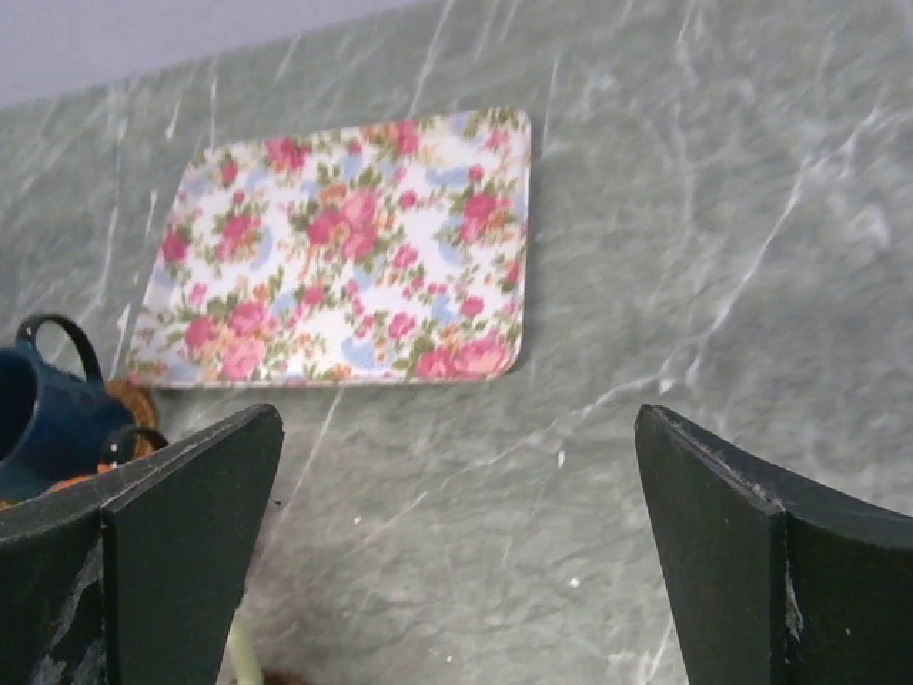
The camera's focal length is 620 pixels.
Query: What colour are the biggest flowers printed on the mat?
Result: Pink
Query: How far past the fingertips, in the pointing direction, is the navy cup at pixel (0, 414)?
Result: Roughly 142 mm
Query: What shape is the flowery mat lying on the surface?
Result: Rectangular with rounded corners
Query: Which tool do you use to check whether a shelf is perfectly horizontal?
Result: A spirit level
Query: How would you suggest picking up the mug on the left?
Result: Grip it gently by its handle or around its body, keeping it steady so it doesn't knock the things beside it.
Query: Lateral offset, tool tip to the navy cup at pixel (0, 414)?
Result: Left: 314 mm
